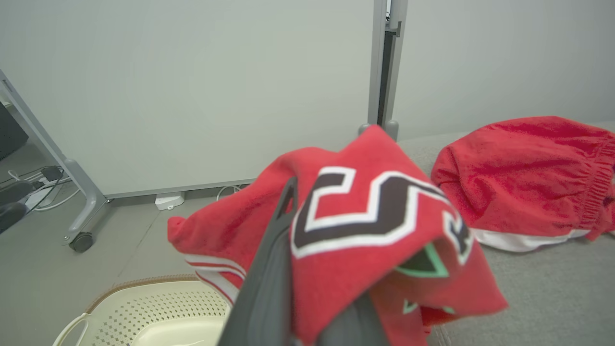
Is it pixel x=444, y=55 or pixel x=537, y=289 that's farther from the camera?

Pixel x=444, y=55 lies farther out.

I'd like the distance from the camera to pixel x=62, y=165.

Somewhere near 73.5 centimeters.

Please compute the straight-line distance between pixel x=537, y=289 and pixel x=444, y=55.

Best guess: 57.4 centimeters.

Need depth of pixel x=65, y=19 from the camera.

I'd say 49.8 centimeters.

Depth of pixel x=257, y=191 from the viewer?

The camera is 11.1 centimeters from pixel x=257, y=191.

